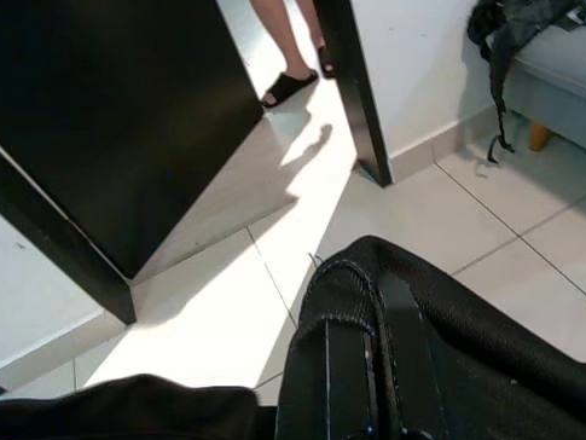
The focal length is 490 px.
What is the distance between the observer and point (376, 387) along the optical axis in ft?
0.24

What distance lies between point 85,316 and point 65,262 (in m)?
0.17

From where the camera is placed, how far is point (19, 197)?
1046 millimetres

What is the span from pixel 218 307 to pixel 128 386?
1.08 m

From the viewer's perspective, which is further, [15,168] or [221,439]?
[15,168]

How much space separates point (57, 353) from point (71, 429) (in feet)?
4.11

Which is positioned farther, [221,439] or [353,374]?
[221,439]

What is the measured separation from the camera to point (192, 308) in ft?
4.09

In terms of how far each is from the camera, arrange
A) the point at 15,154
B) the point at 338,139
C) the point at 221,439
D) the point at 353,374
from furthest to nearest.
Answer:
the point at 338,139
the point at 15,154
the point at 221,439
the point at 353,374

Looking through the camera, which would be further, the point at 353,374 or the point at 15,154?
the point at 15,154

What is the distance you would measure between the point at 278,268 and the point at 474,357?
113.4 centimetres

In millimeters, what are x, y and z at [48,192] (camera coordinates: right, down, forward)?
(-551, -62, 1139)

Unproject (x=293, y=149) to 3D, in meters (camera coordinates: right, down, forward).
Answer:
(0.001, -0.221, 1.532)

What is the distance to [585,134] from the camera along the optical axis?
38.22 inches

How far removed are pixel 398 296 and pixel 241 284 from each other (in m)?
1.18

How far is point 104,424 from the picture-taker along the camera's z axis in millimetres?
148

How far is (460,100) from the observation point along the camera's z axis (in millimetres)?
1221

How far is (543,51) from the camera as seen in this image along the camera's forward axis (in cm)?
94.7

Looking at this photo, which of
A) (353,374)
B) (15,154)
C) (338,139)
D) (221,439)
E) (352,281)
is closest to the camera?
(353,374)

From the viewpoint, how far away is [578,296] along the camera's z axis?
3.073ft

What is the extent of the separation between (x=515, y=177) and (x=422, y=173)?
23.4cm

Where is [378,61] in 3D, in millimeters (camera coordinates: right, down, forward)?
(191, -354, 1076)

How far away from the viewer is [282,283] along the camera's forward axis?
1.20 meters
